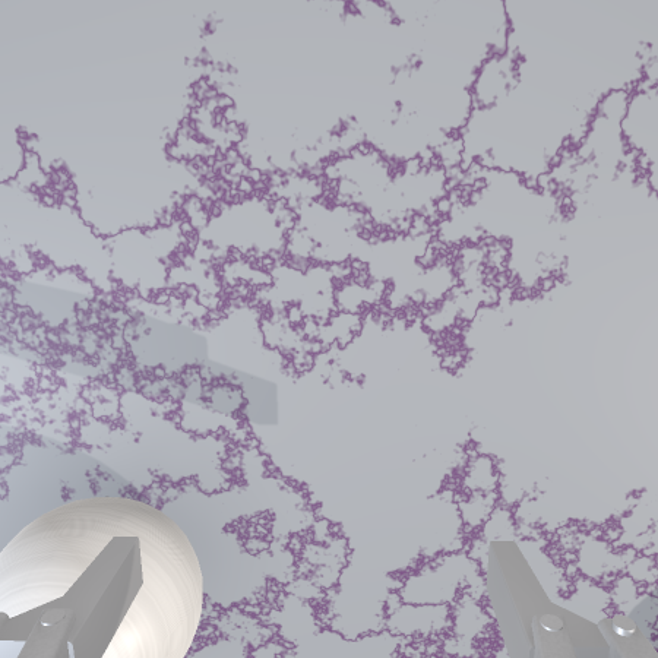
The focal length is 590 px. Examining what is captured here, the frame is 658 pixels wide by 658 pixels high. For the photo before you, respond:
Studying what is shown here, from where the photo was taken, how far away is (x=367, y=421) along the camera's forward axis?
0.209 m

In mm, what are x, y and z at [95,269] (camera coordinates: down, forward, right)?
(-20, 203, -78)

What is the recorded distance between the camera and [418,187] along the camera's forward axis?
0.191 meters

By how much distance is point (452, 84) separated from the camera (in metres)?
0.184

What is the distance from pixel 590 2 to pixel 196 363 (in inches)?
6.61

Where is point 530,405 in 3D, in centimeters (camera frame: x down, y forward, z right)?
(2.7, 20.4, 7.1)

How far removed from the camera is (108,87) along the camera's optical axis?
0.625 ft

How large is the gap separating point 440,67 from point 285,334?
97 millimetres

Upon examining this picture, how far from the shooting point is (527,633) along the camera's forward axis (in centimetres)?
11.9

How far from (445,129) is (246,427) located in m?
0.121

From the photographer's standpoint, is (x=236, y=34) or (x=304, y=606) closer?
(x=236, y=34)

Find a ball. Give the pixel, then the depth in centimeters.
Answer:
(151, 614), 17.0 centimeters

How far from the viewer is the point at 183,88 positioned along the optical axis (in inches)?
7.44

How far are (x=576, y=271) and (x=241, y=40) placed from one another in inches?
5.06

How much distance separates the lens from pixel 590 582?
0.217 metres

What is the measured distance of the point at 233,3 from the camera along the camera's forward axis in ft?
0.601
